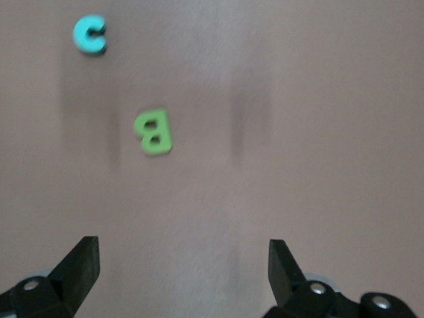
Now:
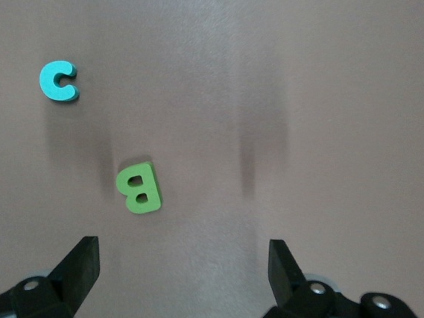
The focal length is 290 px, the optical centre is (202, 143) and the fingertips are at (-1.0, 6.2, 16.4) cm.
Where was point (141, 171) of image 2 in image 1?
[157, 116]
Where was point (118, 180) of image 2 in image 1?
[136, 124]
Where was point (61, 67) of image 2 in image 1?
[94, 20]
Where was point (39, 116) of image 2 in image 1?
[69, 66]
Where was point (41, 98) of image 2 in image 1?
[72, 49]
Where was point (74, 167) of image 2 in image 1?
[96, 114]
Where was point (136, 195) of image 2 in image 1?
[150, 138]
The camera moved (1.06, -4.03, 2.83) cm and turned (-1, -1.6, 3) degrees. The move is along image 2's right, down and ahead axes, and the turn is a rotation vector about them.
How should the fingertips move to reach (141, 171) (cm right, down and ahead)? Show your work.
Same point in image 1: (157, 116)
Lens distortion: small
With the camera's turn undone = (157, 116) rotated by (1, 1.6, -3) degrees = (164, 113)
Shift in y = 113 - 171 = -58 px
Pixels from centre = 113 - 143 = -30 px
Depth = (focal length · move down - pixels from centre · move ahead) / shift = (290 · (-4.03) - (-30) · 2.83) / (-58) = (-1168.7 - (-84.9)) / (-58) = -1083.8 / (-58) = 18.7 cm
Right of the camera = (x - centre x) · depth / focal length = (141 - 202) · 18.7 / 290 = -3.9 cm
Down from the camera = (y - centre y) · depth / focal length = (171 - 143) · 18.7 / 290 = 1.8 cm
Offset = (right, down, depth) - fingertips = (-3.9, 1.8, 18.7) - (-1.0, 6.2, 16.4) = (-2.9, -4.4, 2.3) cm
Between the fingers? no
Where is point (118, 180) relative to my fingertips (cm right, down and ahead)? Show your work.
Same point in image 1: (136, 124)
Lens distortion: small
With the camera's turn undone = (136, 124) rotated by (1, 1.6, -3) degrees = (143, 122)
Shift in y = 122 - 180 = -58 px
Pixels from centre = 122 - 143 = -21 px
Depth = (focal length · move down - pixels from centre · move ahead) / shift = (290 · (-4.03) - (-21) · 2.83) / (-58) = (-1168.7 - (-59.43)) / (-58) = -1109.27 / (-58) = 19.1 cm
Right of the camera = (x - centre x) · depth / focal length = (118 - 202) · 19.1 / 290 = -5.5 cm
Down from the camera = (y - centre y) · depth / focal length = (180 - 143) · 19.1 / 290 = 2.4 cm
Offset = (right, down, depth) - fingertips = (-5.5, 2.4, 19.1) - (-1.0, 6.2, 16.4) = (-4.5, -3.8, 2.7) cm
Between the fingers? no
